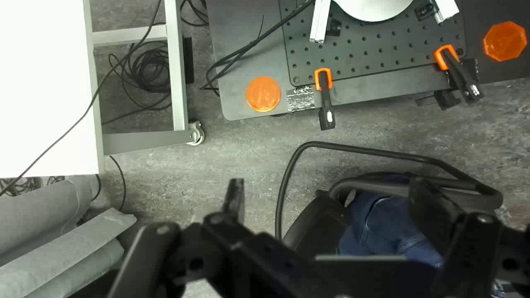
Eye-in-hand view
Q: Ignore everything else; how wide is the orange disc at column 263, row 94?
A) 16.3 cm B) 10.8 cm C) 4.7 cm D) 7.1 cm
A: D) 7.1 cm
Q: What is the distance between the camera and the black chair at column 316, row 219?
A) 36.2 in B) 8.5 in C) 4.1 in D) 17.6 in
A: D) 17.6 in
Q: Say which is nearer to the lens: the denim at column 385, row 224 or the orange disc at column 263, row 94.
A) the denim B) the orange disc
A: B) the orange disc
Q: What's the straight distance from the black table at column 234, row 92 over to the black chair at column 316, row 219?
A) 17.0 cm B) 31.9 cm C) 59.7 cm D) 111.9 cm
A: B) 31.9 cm
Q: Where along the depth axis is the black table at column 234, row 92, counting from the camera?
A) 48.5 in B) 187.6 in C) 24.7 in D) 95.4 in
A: C) 24.7 in
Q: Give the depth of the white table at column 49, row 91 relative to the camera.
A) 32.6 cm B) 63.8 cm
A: B) 63.8 cm
